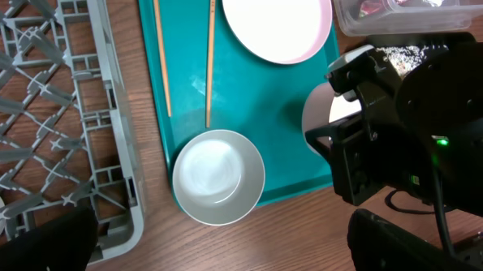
Q: What's the hand-relative offset to the grey dish rack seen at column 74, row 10? Use a full sentence.
A: The arm brings its fingertips to the grey dish rack by translating the gripper 0.19m to the left, 0.06m up and 0.29m forward.
Q: The thin wooden chopstick seen at column 164, row 71 within 0.1m of the fingers' ends? Return a boolean.
A: False
Q: Distance from the end of the fingers to the teal tray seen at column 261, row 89, please. Use a full sentence.
A: The gap between the jaw tips and the teal tray is about 0.33m.
